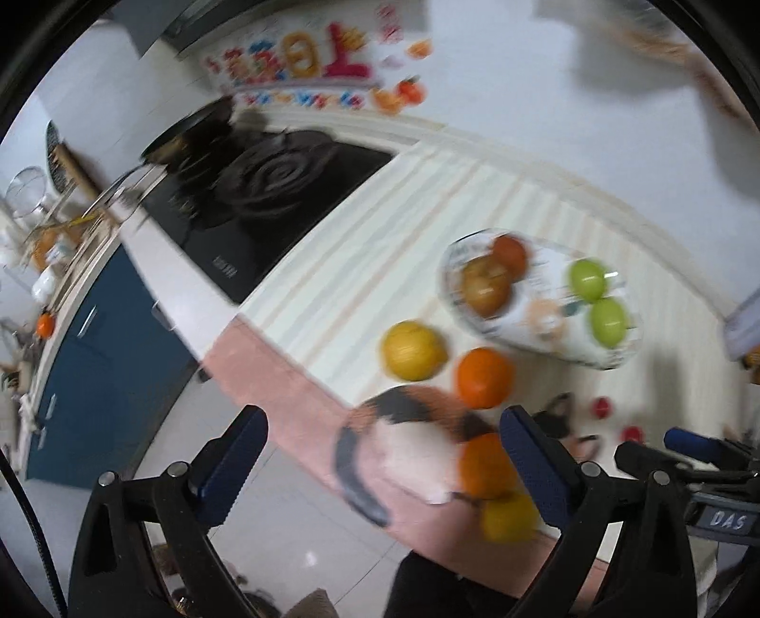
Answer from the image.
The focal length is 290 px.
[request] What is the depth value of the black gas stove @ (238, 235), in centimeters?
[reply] That's 44.9 cm.
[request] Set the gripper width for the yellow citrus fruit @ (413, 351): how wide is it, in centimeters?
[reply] Just about 6.5 cm.
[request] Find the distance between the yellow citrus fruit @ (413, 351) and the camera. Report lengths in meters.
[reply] Depth: 0.268 m.
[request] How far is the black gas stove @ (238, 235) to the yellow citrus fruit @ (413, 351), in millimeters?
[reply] I get 377 mm.
